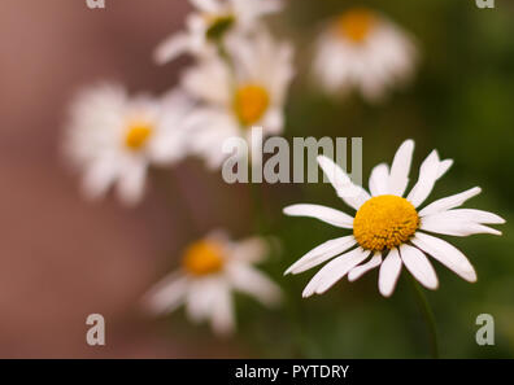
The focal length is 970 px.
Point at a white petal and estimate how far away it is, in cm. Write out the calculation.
Position in the image: (454, 227)
Edges: (421, 224), (500, 232)
Size in pixels = √((500 - 421)² + (232 - 224)²) = 79 px
Real size ≈ 1.5 cm
Distance from the camera = focal length · real size / size in pixels = 970 · 1.5 / 79 = 18.4 cm
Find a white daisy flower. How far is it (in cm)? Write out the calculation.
Position in the image: (391, 226)
Edges: (287, 270), (500, 218)
Size in pixels = √((500 - 287)² + (270 - 218)²) = 219 px
Real size ≈ 4.1 cm
Distance from the camera = focal length · real size / size in pixels = 970 · 4.1 / 219 = 18.2 cm
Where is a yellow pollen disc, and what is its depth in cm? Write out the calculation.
Position in the image: (384, 222)
Edges: (353, 233), (417, 213)
Size in pixels = √((417 - 353)² + (233 - 213)²) = 67 px
Real size ≈ 1.3 cm
Distance from the camera = focal length · real size / size in pixels = 970 · 1.3 / 67 = 18.8 cm
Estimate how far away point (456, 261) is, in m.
0.17
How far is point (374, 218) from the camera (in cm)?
18.2
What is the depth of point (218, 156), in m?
0.24
